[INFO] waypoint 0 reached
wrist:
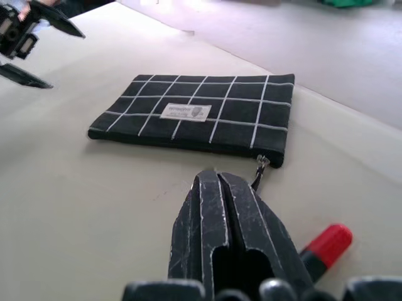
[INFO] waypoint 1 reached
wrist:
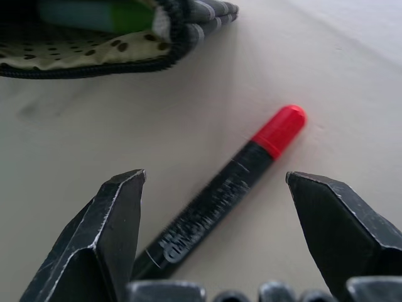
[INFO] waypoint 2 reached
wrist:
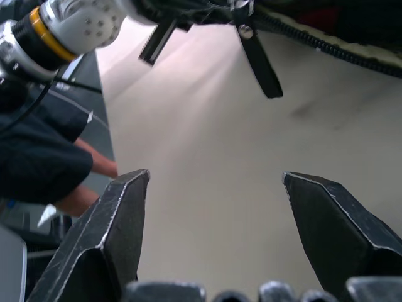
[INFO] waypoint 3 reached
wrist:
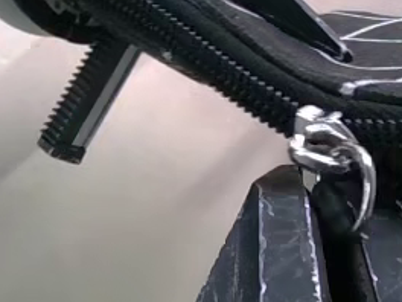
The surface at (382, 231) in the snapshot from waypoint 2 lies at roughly 6.0 cm from the camera.
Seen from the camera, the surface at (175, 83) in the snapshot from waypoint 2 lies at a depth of 25.4 cm.
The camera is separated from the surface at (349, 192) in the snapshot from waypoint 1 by 7.2 cm.
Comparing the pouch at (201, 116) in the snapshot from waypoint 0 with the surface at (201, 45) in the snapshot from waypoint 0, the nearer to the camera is the pouch at (201, 116) in the snapshot from waypoint 0.
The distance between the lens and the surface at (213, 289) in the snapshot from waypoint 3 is 6.9 cm.
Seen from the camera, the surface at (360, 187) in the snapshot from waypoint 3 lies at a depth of 7.9 cm.
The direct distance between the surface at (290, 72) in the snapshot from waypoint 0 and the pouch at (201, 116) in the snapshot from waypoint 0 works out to 12.2 cm.
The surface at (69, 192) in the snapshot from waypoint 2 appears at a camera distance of 84.2 cm.
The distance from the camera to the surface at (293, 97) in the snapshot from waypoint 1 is 13.5 cm.
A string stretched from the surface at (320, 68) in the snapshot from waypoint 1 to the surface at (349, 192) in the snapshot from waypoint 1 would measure 9.1 cm.
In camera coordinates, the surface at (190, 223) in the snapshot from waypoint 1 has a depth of 12.1 cm.
